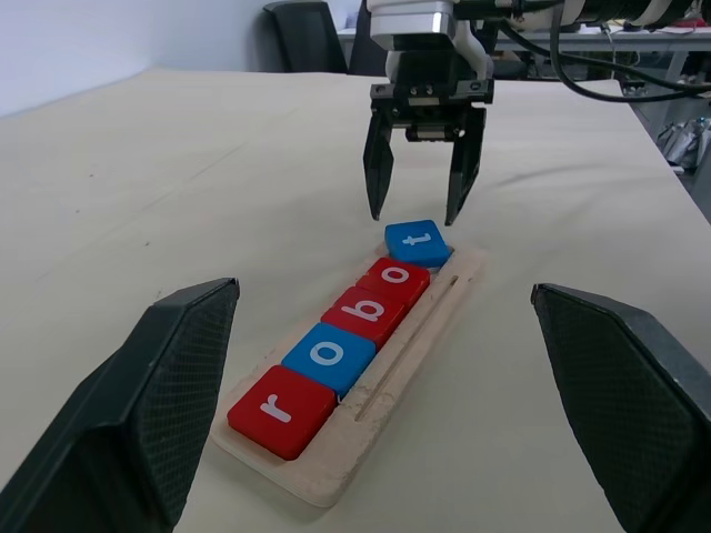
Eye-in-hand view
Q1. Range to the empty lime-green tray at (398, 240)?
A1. empty lime-green tray not found

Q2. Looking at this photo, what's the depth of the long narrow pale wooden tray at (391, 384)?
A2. approx. 7.4 in

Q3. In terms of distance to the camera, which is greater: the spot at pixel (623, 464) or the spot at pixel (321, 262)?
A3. the spot at pixel (321, 262)

